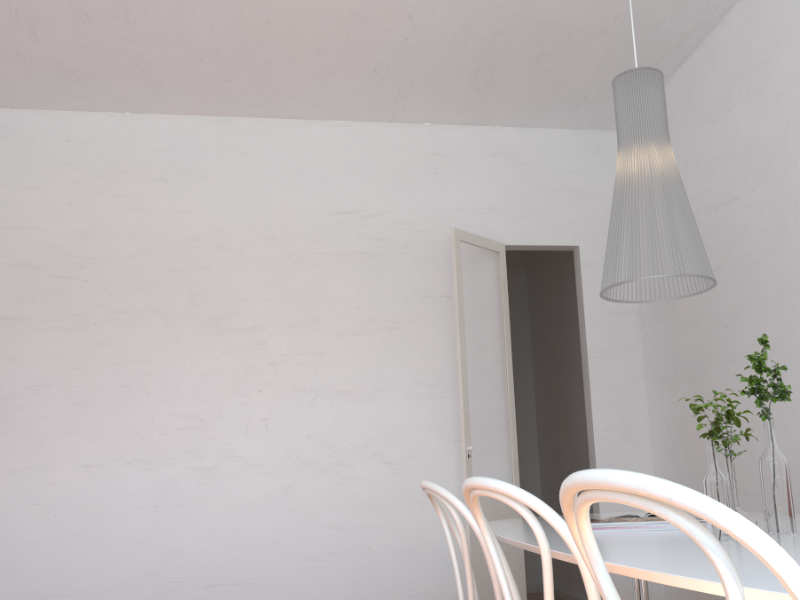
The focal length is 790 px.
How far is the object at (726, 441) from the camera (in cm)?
154.4
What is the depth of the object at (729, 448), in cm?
169.4
